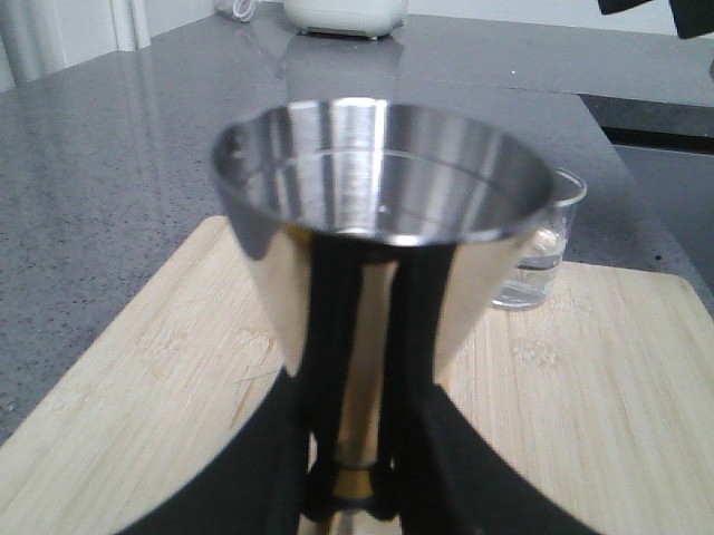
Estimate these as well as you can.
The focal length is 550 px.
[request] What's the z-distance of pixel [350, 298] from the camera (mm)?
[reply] About 63 millimetres
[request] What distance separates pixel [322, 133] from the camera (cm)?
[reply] About 9.1 centimetres
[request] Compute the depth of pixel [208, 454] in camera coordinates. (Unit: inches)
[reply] About 7.5 inches
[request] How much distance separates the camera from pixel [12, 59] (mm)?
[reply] About 610 millimetres
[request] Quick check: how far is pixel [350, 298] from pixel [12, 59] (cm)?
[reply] About 69.7 centimetres
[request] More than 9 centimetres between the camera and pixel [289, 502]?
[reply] No
